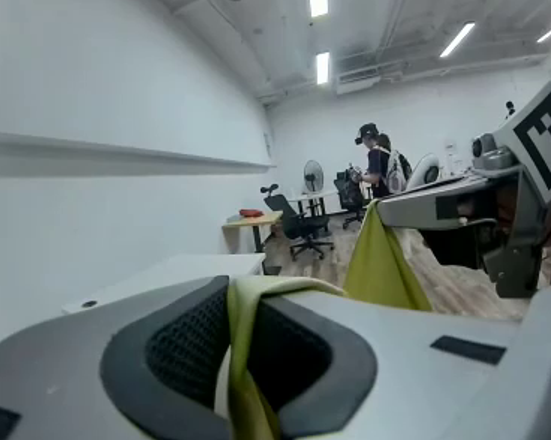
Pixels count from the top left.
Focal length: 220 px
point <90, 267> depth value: 96.3 cm
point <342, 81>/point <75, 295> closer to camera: point <75, 295>
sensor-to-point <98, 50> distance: 77.4 cm
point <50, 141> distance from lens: 64.5 cm
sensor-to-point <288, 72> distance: 396.9 cm
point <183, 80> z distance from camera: 167.7 cm
